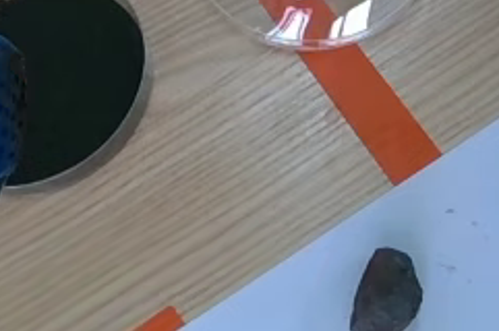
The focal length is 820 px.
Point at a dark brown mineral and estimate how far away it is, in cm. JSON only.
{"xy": [388, 296], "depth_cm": 23.6}
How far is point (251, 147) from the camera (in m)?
0.280
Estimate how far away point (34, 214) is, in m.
0.274
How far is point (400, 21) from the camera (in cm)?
29.7
